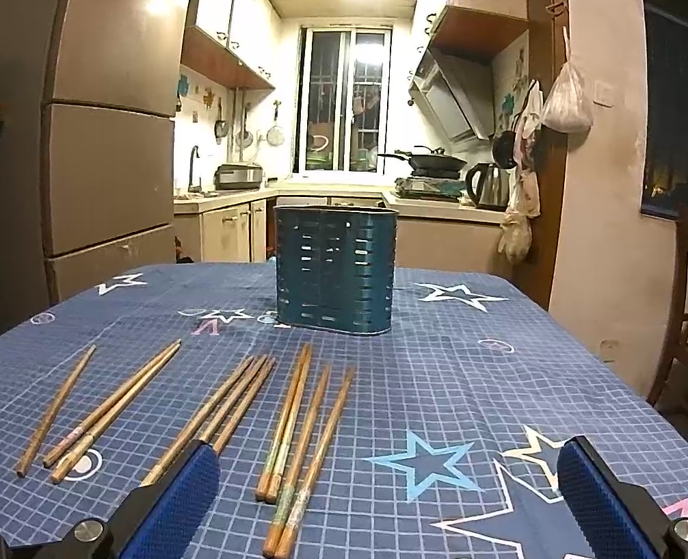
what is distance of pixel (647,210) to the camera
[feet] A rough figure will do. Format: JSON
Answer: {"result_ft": 4}
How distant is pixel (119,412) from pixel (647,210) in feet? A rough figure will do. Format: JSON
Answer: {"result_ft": 6}
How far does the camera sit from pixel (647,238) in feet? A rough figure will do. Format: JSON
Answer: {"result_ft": 4}
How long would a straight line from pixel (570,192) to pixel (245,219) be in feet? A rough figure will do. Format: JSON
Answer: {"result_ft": 6}
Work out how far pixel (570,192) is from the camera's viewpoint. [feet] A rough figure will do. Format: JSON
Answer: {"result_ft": 4}
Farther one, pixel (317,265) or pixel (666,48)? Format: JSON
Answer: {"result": "pixel (666,48)"}
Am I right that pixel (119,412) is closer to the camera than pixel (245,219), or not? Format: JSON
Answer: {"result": true}
